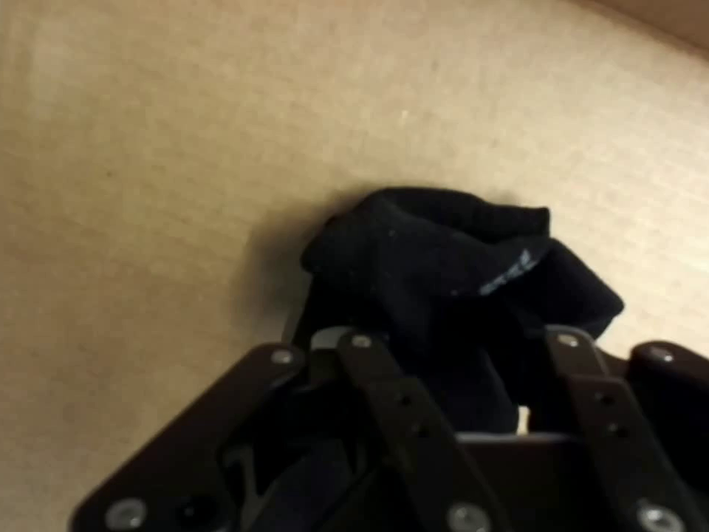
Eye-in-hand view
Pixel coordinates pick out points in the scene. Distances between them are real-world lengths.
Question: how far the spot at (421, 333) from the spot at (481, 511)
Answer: 7.6 centimeters

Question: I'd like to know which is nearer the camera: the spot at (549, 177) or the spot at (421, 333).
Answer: The spot at (421, 333) sits closer.

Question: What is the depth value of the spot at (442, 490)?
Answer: Its depth is about 7.4 centimeters.

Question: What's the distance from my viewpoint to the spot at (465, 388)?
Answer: Close to 15.3 centimeters.

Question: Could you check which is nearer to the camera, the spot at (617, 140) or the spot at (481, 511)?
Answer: the spot at (481, 511)

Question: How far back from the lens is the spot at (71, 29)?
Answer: It's 16.0 centimeters away.

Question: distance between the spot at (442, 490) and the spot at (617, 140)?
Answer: About 14.3 centimeters.

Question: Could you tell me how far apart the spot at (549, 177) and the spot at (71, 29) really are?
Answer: That's roughly 15.4 centimeters.

